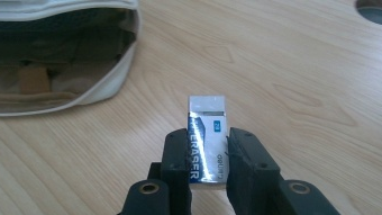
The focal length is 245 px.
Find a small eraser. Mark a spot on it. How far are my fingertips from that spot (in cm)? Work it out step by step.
Where the fingertips would meet: at (206, 149), depth: about 11.2 cm
Small eraser: at (207, 148), depth: about 9.0 cm
Forward = object depth - fingertip depth = 9.0 - 11.2 = -2.2 cm
Right of the fingertips: about -0.1 cm
Down from the fingertips: about -0.2 cm
Distance = sqrt(forward^2 + right^2 + down^2) = sqrt((-2.2)^2 + (-0.1)^2 + (-0.2)^2) = 2.2 cm
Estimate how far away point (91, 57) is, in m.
0.198
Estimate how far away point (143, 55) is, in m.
0.213
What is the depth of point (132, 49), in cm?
18.8
